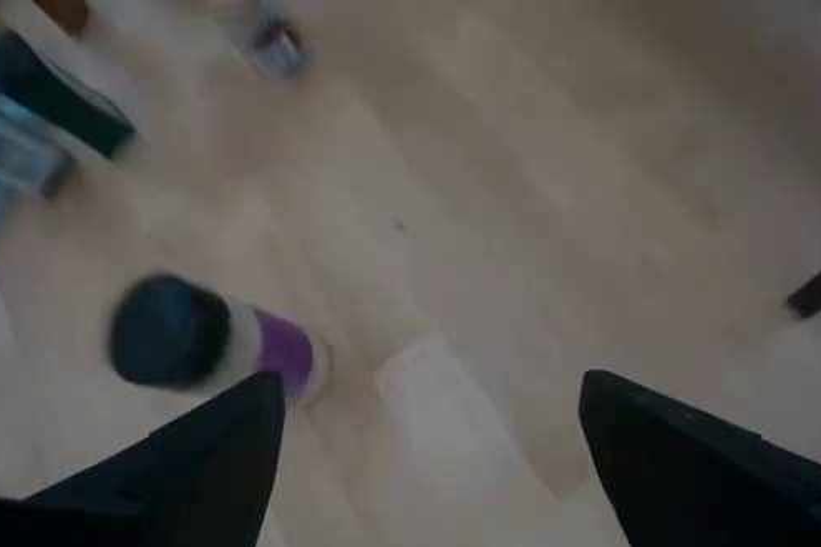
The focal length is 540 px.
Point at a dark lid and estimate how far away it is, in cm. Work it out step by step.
Position in the image: (171, 315)
Edges: (115, 311), (219, 359)
Size in the image = √((219 − 115)² + (359 − 311)²) = 115 px
Physical size ≈ 4.5 cm
Depth = focal length × physical size ÷ size in the image = 540 × 4.5 ÷ 115 = 21.1 cm
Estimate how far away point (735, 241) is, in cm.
24.0
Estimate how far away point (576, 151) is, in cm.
27.6
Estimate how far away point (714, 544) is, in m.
0.069
